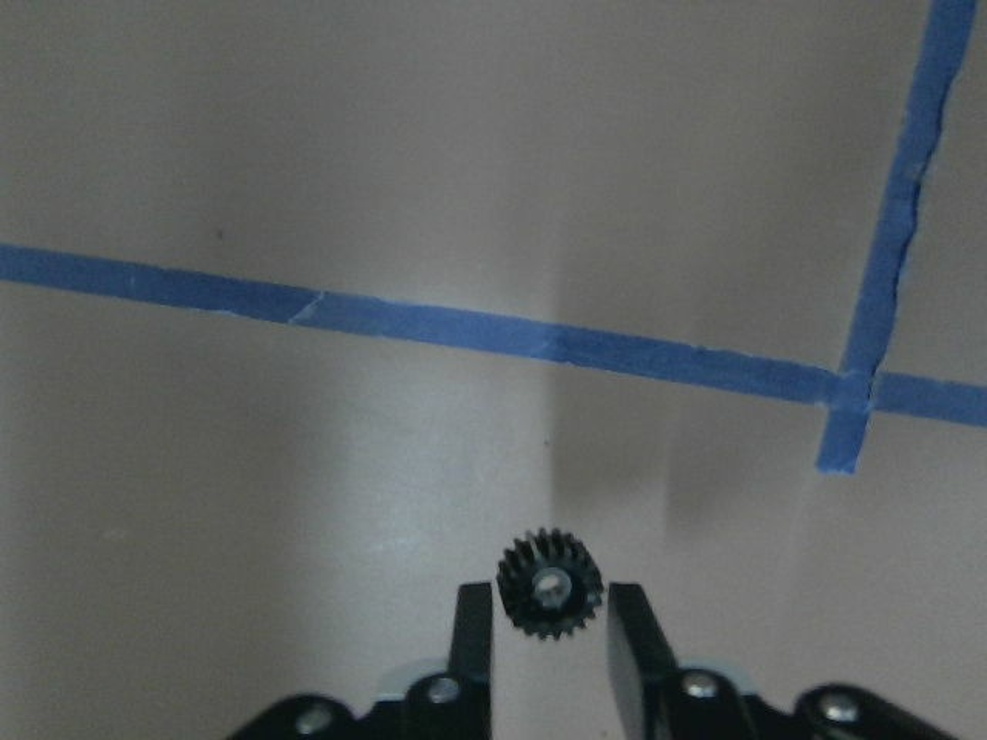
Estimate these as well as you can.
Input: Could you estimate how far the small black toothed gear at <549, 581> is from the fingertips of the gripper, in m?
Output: 0.012 m
